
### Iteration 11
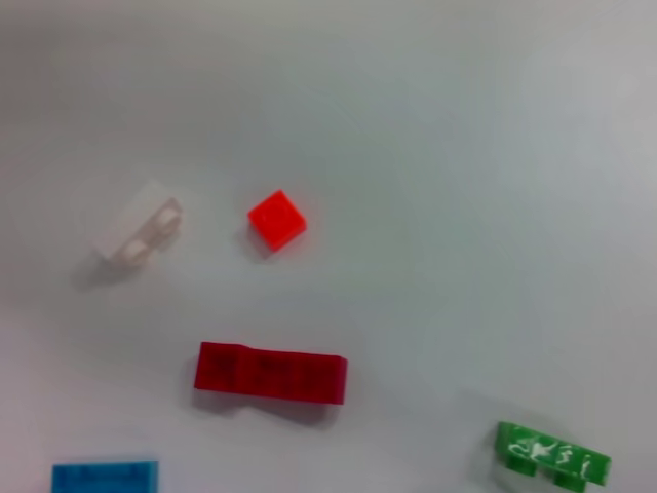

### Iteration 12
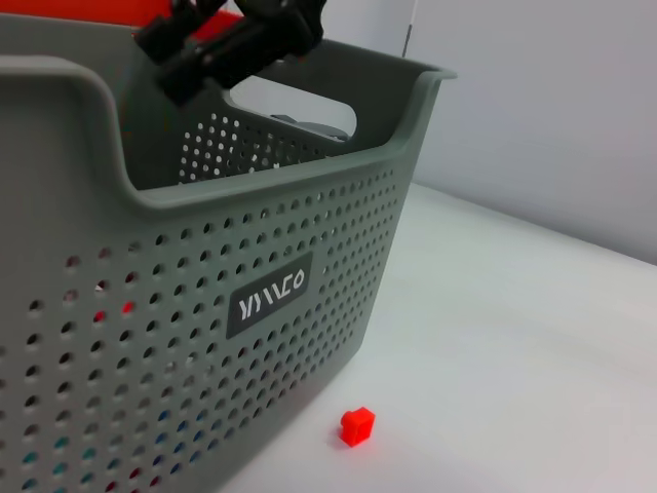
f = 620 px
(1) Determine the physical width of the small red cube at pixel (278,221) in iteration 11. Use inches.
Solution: 0.6 in
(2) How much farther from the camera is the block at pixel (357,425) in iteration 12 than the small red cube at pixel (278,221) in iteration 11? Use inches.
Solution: 4.6 in
